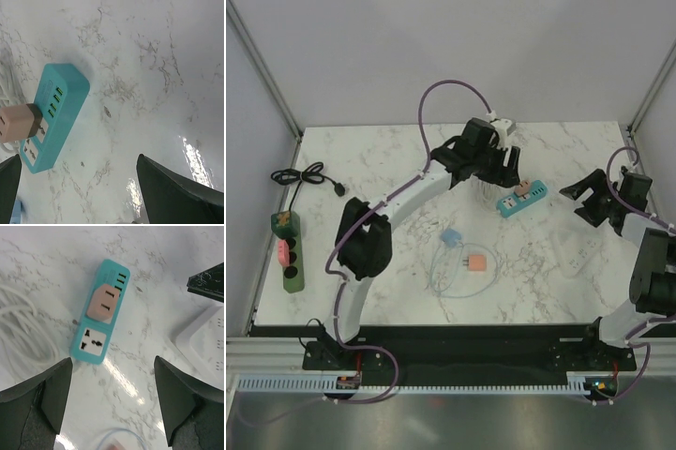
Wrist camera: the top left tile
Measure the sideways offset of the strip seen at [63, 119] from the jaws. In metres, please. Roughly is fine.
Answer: 0.02 metres to the left
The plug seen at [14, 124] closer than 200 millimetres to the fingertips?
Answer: Yes
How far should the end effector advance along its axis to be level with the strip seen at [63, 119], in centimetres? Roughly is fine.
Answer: Approx. 9 centimetres
